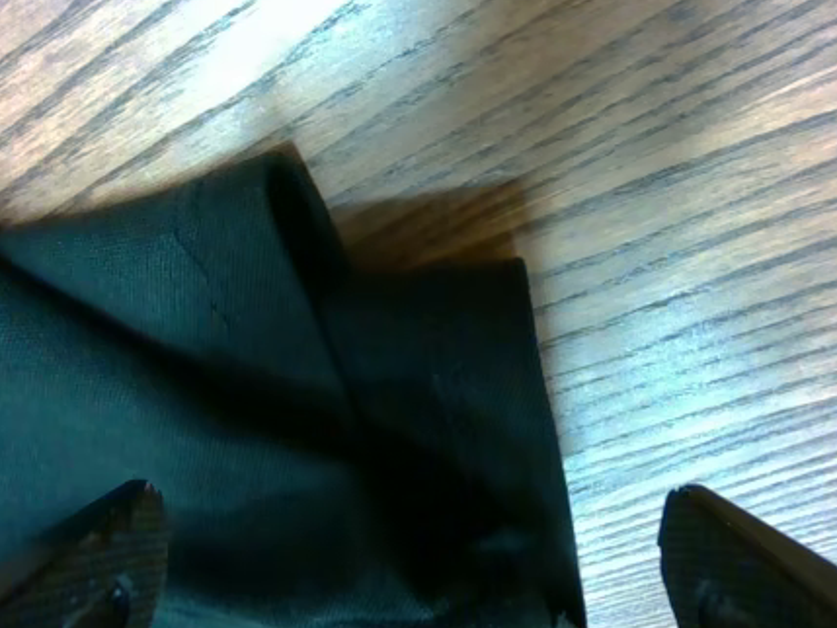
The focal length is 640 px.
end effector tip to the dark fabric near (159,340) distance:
8 cm
